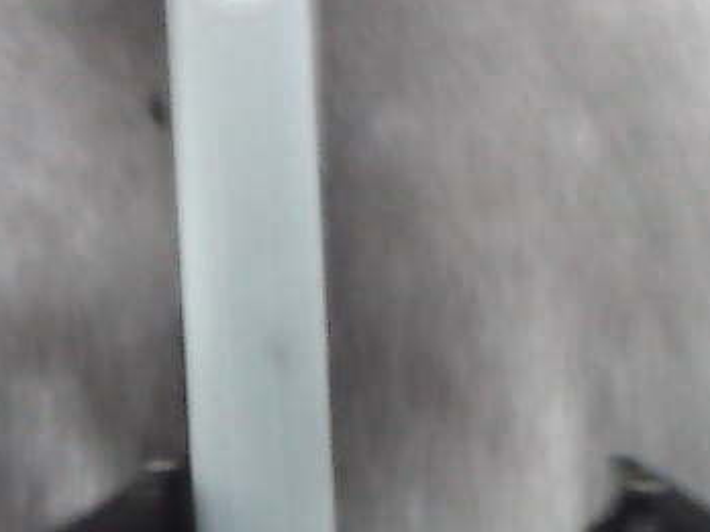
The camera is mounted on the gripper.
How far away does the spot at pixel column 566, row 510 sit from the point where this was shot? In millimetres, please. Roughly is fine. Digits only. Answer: 140
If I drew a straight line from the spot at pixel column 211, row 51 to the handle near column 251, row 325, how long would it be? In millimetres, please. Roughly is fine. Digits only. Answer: 36
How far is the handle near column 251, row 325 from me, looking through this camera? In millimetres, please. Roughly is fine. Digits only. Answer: 121
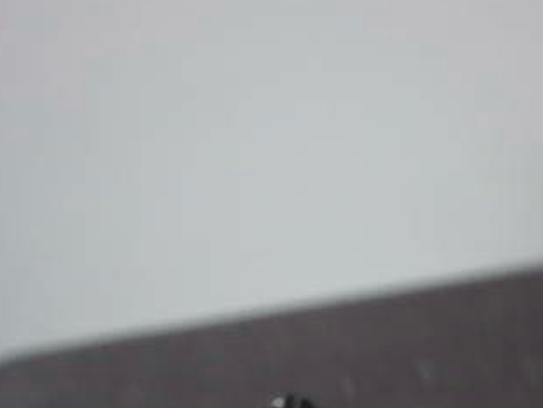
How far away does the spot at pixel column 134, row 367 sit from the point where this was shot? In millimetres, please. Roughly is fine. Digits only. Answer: 755
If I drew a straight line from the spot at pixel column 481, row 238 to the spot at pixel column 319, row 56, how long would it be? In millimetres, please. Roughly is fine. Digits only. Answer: 246
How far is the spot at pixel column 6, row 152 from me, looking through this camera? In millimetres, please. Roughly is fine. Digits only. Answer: 772
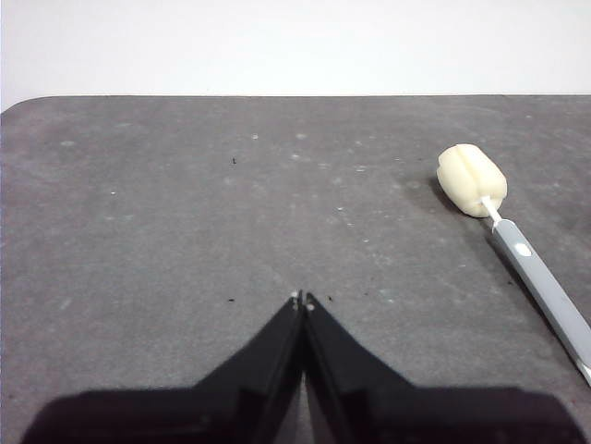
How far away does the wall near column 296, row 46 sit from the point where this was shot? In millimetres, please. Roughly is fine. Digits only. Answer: 708
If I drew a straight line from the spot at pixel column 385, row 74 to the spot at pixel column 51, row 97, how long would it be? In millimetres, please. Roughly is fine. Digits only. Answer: 569
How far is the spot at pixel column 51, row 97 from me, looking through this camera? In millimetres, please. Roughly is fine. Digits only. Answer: 696
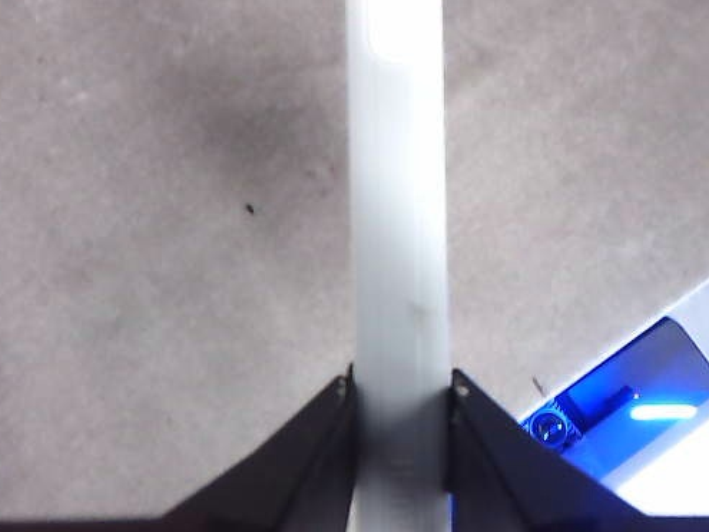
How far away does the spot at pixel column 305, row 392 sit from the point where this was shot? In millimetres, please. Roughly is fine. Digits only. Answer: 299
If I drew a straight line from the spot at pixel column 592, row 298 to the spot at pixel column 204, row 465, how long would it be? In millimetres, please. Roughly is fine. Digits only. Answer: 194
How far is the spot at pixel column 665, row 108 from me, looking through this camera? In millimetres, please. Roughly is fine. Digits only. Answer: 317
